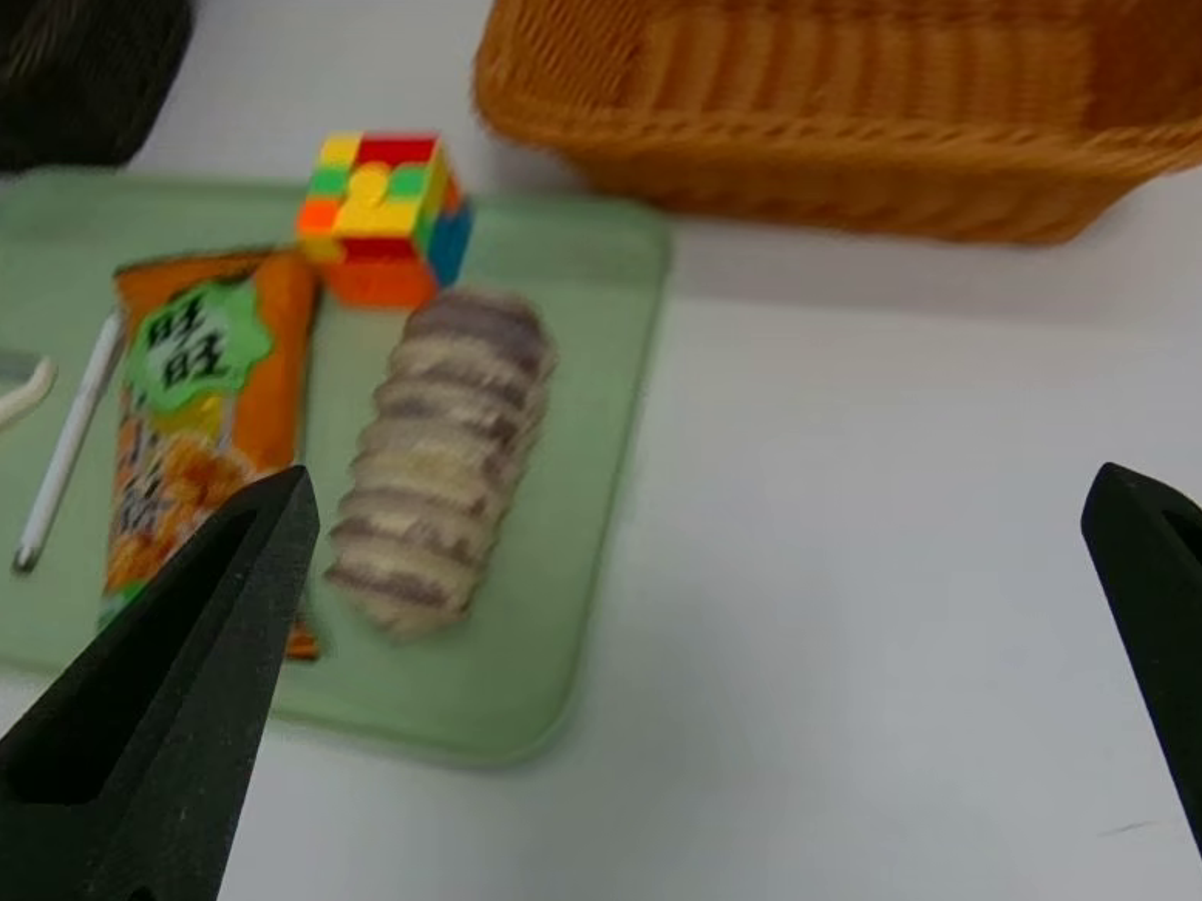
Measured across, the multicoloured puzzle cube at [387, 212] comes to 0.08 m.
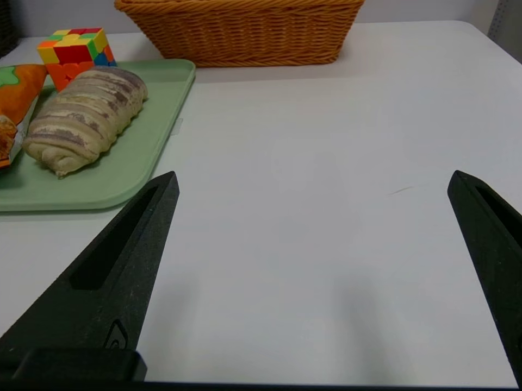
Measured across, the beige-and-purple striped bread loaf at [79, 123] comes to 0.07 m.
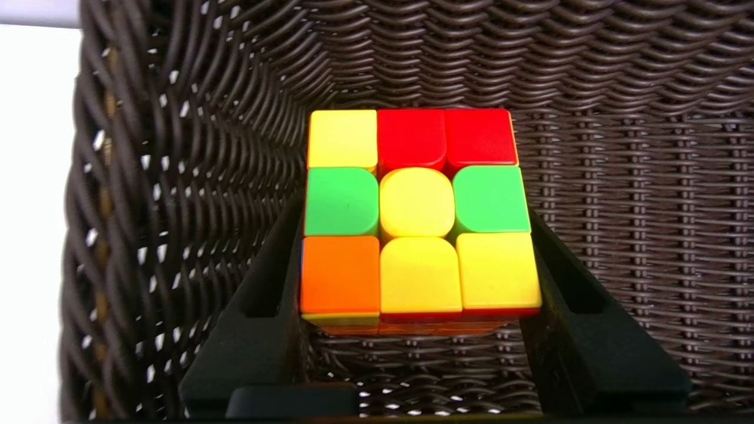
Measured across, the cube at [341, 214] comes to 0.02 m.
